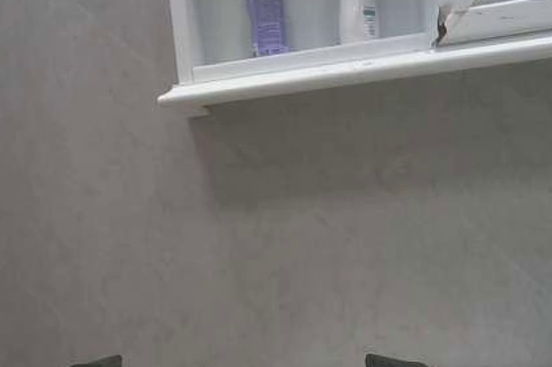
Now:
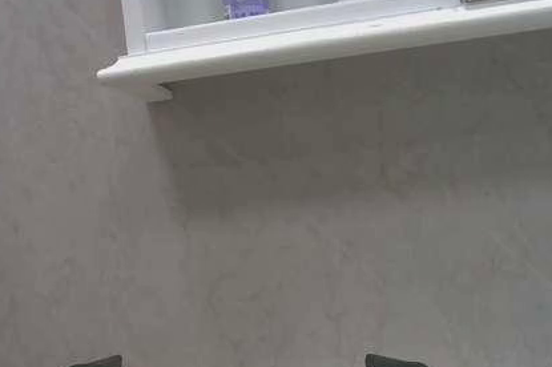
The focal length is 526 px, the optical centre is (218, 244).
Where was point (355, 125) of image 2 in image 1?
[355, 136]
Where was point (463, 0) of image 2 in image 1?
[434, 45]
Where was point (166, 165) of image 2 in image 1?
[203, 168]
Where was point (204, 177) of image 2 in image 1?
[234, 177]
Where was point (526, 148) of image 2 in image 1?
[490, 154]
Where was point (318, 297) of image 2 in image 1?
[326, 273]
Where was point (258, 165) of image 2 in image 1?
[277, 168]
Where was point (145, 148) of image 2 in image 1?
[186, 154]
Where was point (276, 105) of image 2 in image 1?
[291, 120]
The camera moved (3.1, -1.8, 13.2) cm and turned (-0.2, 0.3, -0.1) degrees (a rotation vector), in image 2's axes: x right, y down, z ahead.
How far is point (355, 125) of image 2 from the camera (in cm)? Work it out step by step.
Same point in image 1: (355, 136)
Lens distortion: small
With the camera's turn undone = (355, 136) rotated by (0.2, -0.3, 0.1) degrees = (352, 134)
Parallax in y = 134 − 125 = 9 px, too small to triangulate
Depth ≈ 50.9 cm
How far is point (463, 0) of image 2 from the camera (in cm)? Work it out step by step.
Same point in image 1: (434, 45)
Lens distortion: small
With the camera's turn undone = (434, 45) rotated by (0.2, -0.3, 0.1) degrees = (431, 44)
Parallax in y = 44 − 0 = 44 px
Pixels from centre = 44 − 244 = -200 px
Depth = (focal length × move down − pixels from centre × move ahead) ÷ parallax = (526 × (-1.8) − (-200) × 13.2) ÷ 44 = (-946.8 − (-2640)) ÷ 44 = 1693.2 ÷ 44 = 38.5 cm
